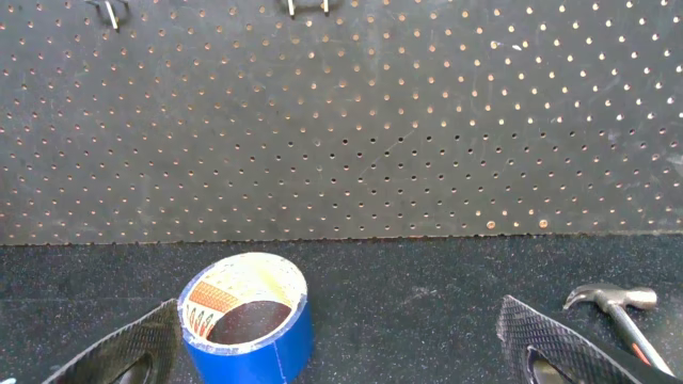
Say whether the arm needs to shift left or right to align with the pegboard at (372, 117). right
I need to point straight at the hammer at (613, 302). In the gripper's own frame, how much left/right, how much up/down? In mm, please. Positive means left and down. [-204, 122]
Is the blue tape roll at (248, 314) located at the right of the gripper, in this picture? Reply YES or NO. NO
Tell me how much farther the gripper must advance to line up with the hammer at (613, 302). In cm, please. 12.3
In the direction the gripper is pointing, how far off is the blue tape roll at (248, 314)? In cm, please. 13.5
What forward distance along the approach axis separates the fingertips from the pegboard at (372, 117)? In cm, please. 24.0
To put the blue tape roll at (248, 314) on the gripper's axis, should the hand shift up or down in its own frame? down
